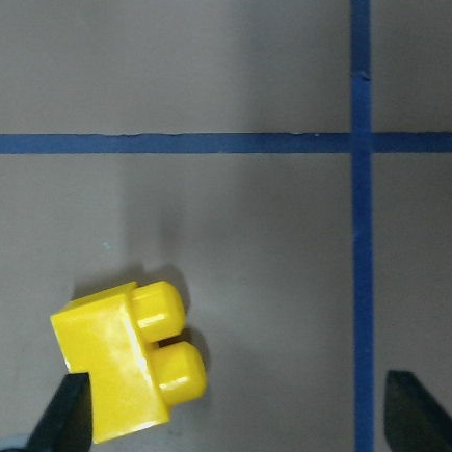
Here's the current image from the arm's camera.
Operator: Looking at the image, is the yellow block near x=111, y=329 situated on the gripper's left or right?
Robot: left
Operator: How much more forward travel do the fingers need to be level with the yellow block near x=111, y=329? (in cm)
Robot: 6 cm
